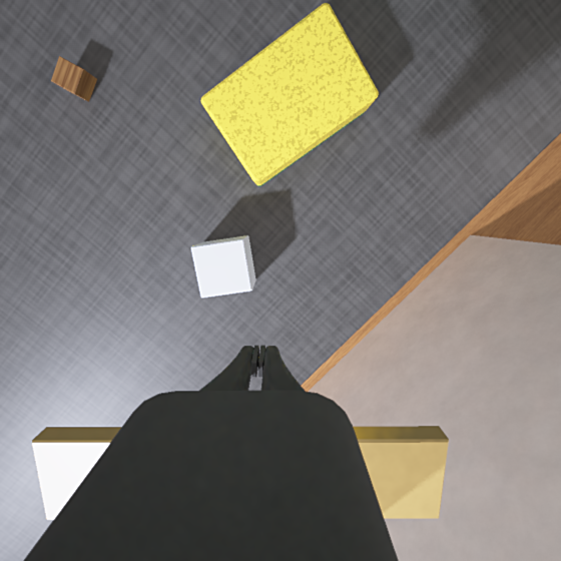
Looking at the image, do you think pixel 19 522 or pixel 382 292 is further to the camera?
pixel 19 522

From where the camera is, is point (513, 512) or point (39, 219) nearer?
point (39, 219)

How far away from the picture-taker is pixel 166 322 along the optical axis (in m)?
0.282

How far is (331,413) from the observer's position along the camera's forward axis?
69 mm

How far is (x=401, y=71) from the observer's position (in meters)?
0.241

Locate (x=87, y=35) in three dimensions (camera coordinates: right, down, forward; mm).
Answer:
(-143, -182, 236)

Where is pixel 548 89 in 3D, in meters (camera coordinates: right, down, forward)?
(0.206, -0.146, 0.244)

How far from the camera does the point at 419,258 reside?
271mm

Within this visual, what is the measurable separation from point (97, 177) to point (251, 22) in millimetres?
167

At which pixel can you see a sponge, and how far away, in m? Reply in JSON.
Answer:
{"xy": [292, 95], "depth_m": 0.210}

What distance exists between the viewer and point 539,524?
371 millimetres

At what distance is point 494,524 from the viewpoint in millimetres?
404

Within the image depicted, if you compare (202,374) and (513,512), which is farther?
(513,512)

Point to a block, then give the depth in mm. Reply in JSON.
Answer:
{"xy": [224, 266], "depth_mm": 233}

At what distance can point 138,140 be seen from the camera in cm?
25.1

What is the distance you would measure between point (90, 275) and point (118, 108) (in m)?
0.137

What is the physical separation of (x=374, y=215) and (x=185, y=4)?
0.691 feet

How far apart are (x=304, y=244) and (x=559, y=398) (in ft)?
1.508

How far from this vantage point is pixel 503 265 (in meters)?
0.740
